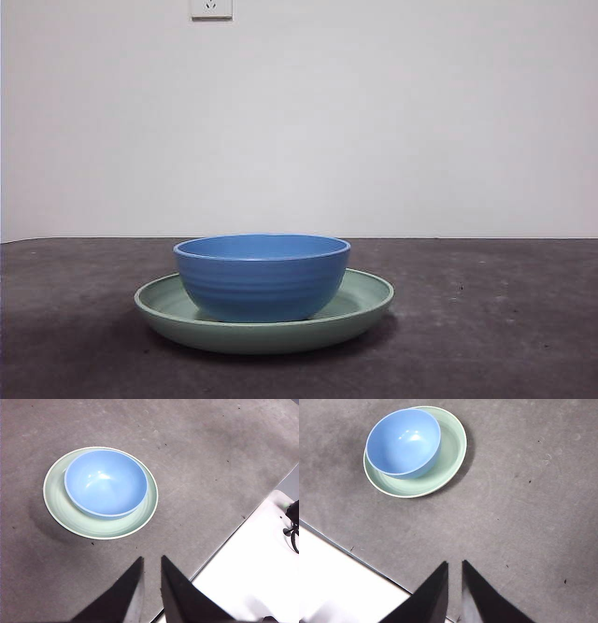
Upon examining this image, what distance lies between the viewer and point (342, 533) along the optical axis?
418mm

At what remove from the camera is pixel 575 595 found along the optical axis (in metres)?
0.31

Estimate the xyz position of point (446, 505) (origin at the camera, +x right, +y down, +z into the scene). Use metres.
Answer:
(-0.003, -0.010, 0.396)

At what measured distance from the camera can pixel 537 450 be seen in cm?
40.2

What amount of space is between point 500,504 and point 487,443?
12.6 cm

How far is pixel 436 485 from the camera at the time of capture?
1.328 ft

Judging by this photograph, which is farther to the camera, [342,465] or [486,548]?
[342,465]

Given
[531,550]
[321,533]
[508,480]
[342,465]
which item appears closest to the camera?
[531,550]

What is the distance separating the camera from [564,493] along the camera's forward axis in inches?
14.39

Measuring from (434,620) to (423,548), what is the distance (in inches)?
11.71

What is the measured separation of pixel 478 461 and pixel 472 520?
11.4 centimetres

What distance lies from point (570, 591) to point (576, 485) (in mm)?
165

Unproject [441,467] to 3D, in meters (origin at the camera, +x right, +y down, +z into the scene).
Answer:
(-0.012, -0.079, 0.417)

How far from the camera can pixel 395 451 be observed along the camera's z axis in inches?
17.35

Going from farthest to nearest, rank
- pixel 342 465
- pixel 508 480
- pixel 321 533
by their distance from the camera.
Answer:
pixel 342 465, pixel 321 533, pixel 508 480

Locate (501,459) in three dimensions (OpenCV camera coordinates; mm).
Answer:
(95, -92, 408)

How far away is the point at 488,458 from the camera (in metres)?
0.41

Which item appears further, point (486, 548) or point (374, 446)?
point (374, 446)

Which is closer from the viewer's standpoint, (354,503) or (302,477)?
(354,503)

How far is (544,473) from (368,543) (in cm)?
32.6

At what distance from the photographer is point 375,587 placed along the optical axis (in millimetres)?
370

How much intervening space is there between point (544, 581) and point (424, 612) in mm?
298

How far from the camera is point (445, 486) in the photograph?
0.41m
